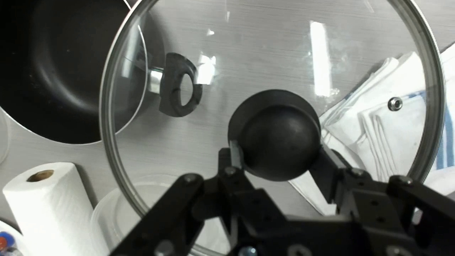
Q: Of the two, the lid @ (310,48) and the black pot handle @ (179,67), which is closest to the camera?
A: The black pot handle is nearer.
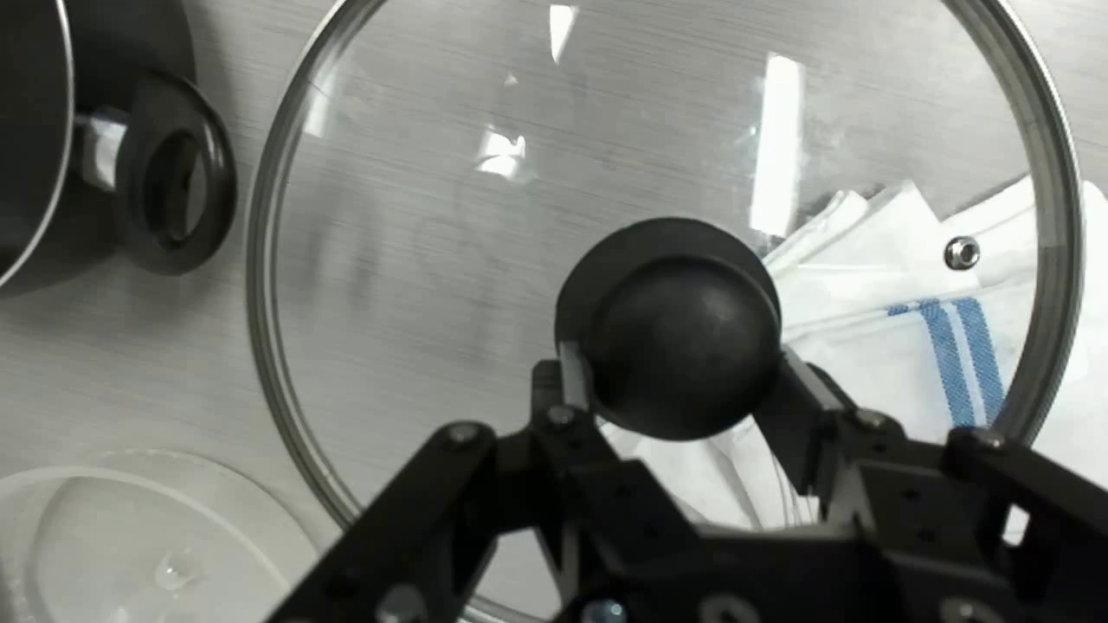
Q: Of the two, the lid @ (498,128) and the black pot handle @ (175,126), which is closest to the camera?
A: The black pot handle is nearer.
